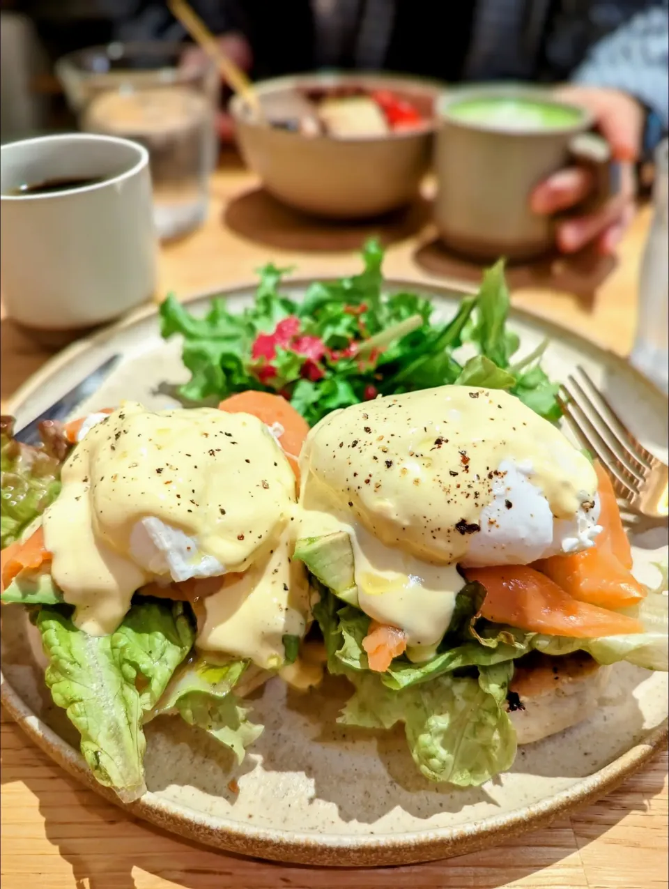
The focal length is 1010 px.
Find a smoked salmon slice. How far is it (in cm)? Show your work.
Position in the image: (543, 605)
Endpoints: (468, 579), (640, 632)
Size in the image = √((640 − 468)² + (632 − 579)²) = 180 px
Physical size ≈ 5.5 cm
Depth = focal length × physical size / size in the image = 1010 × 5.5 / 180 = 30.9 cm
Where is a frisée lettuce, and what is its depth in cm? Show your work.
Position in the image: (355, 343)
Endpoints: (164, 332), (543, 346)
Size in the image = √((543 − 164)² + (346 − 332)²) = 379 px
Physical size ≈ 14.9 cm
Depth = focal length × physical size / size in the image = 1010 × 14.9 / 379 = 39.7 cm
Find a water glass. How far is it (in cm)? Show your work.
Position in the image: (655, 284)
Endpoints: (651, 378), (665, 139)
Size in the image = √((665 − 651)² + (378 − 139)²) = 239 px
Physical size ≈ 10.0 cm
Depth = focal length × physical size / size in the image = 1010 × 10.0 / 239 = 42.3 cm
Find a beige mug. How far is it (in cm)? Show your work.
Position in the image: (509, 167)
Endpoints: (447, 243), (561, 100)
Size in the image = √((561 − 447)² + (243 − 100)²) = 183 px
Physical size ≈ 9.3 cm
Depth = focal length × physical size / size in the image = 1010 × 9.3 / 183 = 51.3 cm
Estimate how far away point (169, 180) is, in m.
0.56
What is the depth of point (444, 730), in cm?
30.5
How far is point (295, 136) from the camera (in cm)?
51.9
